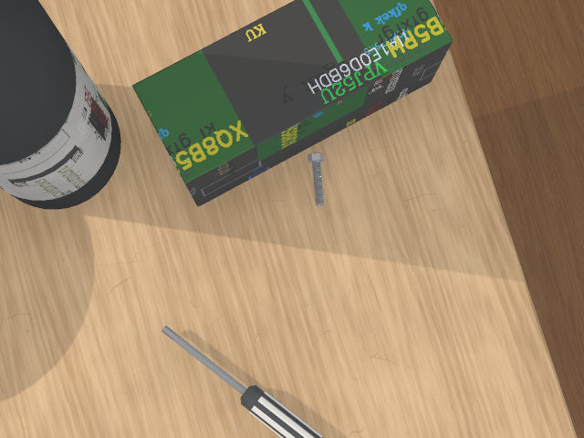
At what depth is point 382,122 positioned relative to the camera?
703 mm

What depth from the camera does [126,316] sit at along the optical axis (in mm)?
684

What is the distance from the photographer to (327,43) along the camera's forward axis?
0.61 metres

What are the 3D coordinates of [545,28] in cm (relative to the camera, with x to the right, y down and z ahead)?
(36.4, -27.4, 150.7)

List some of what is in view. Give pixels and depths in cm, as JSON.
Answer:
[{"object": "box", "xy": [288, 85], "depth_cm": 61.0}]

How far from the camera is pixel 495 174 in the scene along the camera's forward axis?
1477mm

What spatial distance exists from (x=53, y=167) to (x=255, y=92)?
0.403 ft

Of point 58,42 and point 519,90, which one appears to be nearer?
point 58,42

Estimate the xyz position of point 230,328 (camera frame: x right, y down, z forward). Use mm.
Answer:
(-40, 71, 684)

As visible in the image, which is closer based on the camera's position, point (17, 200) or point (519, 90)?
point (17, 200)

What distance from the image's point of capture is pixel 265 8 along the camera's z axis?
713 millimetres

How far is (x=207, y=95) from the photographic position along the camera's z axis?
60.8cm

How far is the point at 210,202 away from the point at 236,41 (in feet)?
0.41

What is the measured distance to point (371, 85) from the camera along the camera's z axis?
61.4 centimetres

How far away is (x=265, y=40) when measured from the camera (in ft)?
2.01

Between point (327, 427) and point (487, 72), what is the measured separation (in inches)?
36.51

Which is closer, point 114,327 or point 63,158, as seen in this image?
point 63,158

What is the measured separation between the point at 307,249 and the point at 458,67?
34.29 inches
